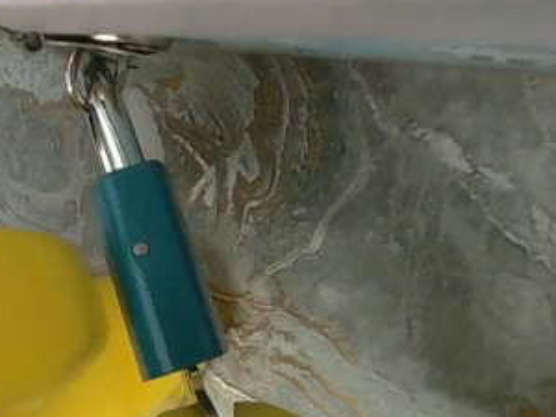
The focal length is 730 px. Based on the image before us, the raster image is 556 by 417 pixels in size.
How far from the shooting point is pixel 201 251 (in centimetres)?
14.2

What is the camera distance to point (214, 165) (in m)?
0.138

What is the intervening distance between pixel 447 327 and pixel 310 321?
2.6 cm

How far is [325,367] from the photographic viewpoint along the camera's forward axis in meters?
0.121

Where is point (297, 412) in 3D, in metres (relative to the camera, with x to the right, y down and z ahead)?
(0.003, 0.035, 0.126)

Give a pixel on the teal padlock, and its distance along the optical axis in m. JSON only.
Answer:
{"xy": [152, 275], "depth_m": 0.097}

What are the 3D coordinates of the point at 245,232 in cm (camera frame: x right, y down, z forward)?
(-0.6, 0.4, 13.3)

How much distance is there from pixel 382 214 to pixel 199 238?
0.143ft

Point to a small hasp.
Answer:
(102, 71)

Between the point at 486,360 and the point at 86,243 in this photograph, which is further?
the point at 86,243

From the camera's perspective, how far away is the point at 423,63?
106 mm

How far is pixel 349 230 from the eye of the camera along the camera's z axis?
117mm

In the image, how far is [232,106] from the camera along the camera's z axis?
0.442 feet

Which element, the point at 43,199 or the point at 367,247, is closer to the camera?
the point at 367,247

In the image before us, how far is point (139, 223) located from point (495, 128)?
4.9 cm

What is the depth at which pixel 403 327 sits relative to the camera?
0.362 feet

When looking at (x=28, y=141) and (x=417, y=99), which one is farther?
(x=28, y=141)

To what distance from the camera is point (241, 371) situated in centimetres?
13.5

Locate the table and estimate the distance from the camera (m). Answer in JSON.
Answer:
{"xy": [506, 265], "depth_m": 0.099}
